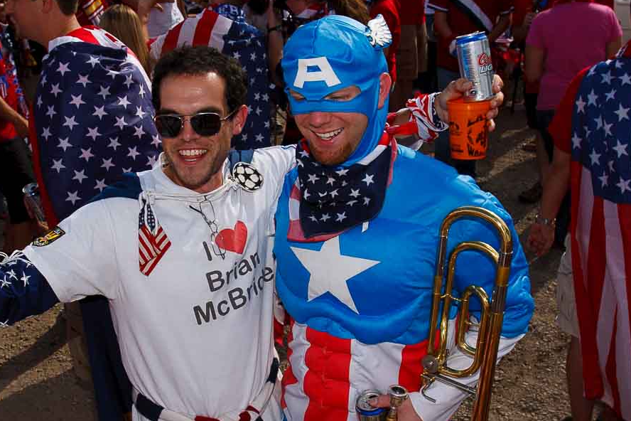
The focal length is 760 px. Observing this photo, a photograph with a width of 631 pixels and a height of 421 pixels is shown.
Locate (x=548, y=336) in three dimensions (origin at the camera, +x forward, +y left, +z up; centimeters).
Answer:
(536, -159, -87)

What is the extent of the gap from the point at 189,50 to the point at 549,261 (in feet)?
15.4

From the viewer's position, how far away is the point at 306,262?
2.25 m

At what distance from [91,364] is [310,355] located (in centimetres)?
72

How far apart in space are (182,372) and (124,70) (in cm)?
165

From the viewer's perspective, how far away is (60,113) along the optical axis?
3173 mm

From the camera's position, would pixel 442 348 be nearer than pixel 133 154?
Yes

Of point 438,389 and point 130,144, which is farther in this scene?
point 130,144

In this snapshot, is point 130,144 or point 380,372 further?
point 130,144

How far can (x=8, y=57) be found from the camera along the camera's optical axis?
227 inches

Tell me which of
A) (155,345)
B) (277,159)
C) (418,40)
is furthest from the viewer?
(418,40)

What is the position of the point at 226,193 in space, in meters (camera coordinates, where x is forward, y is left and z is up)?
(2.28, 0.27, 0.05)

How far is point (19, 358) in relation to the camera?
4922mm

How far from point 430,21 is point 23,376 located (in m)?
7.56

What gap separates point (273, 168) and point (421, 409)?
2.98 ft

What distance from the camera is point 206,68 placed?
220 cm

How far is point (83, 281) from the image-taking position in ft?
6.88

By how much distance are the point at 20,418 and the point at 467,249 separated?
3.31 m

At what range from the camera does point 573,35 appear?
18.9ft

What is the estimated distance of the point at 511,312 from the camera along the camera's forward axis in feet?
7.43

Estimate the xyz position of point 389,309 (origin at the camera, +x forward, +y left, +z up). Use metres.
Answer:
(2.25, -0.21, -0.30)

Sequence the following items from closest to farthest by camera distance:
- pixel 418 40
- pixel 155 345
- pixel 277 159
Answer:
1. pixel 155 345
2. pixel 277 159
3. pixel 418 40

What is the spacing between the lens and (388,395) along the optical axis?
221 cm
